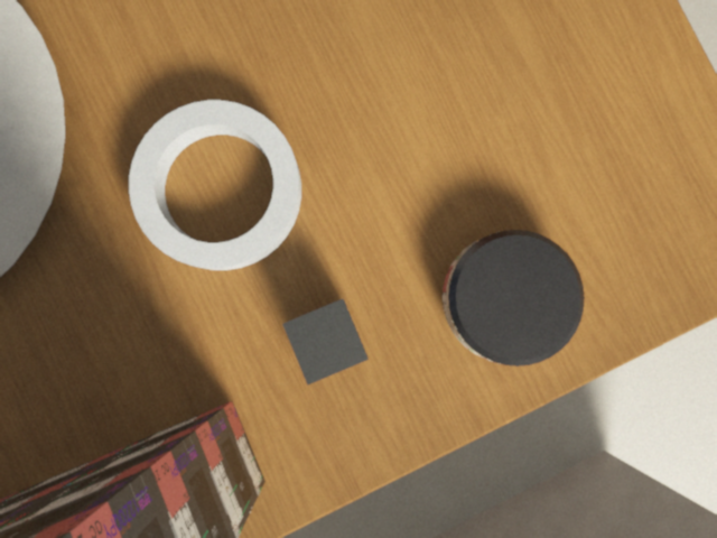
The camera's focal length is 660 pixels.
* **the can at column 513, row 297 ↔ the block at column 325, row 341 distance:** 4.7 inches
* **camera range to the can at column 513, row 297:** 16.1 inches
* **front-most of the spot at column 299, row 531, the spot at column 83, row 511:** The spot at column 83, row 511
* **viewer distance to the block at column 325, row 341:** 15.8 inches
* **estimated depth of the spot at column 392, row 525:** 48.2 inches
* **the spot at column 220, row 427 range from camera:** 15.0 inches
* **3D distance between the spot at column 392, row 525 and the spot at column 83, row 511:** 43.2 inches
